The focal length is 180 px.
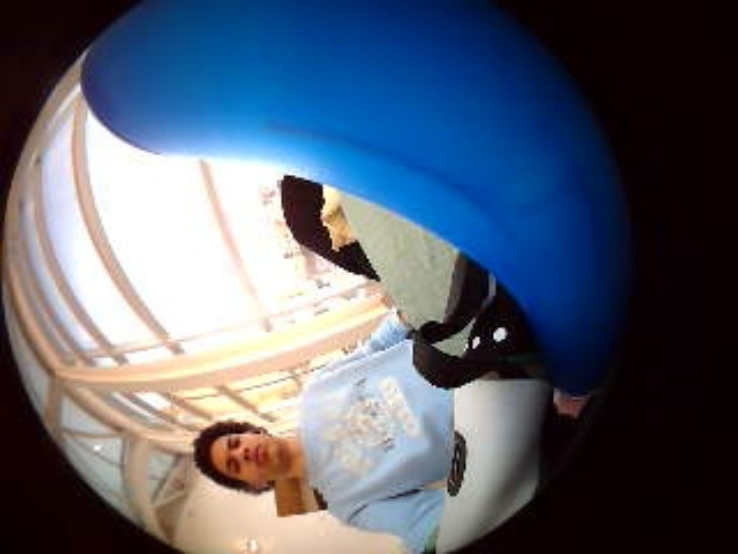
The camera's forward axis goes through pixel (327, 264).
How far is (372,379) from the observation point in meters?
0.376

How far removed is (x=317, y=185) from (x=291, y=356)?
1.242m

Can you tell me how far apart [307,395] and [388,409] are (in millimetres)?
260

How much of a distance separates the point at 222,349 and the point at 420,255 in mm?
1700

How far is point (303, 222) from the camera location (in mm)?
797

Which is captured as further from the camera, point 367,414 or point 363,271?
point 363,271

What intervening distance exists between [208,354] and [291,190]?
1.547m

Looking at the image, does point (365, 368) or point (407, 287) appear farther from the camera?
point (365, 368)

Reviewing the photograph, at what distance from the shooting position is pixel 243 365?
3.993 feet

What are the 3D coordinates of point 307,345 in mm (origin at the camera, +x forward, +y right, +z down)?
(1314, -151, 626)

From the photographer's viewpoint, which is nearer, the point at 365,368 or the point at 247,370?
the point at 365,368

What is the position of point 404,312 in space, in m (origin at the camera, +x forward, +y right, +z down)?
(0.323, 0.150, 0.093)

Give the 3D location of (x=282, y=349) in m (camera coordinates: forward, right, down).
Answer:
(1.297, -0.352, 0.668)

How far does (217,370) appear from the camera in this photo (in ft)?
3.841

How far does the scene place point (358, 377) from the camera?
1.323 feet

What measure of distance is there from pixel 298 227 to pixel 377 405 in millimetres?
717

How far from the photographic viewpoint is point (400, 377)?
1.096 ft

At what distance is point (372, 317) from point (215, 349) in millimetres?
1400

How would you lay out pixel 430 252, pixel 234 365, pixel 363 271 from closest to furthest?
1. pixel 430 252
2. pixel 363 271
3. pixel 234 365

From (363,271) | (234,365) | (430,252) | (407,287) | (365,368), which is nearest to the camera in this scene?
(430,252)

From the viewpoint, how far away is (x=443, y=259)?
201mm

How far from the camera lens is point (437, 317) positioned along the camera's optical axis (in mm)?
239

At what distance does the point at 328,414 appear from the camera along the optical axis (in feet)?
1.207
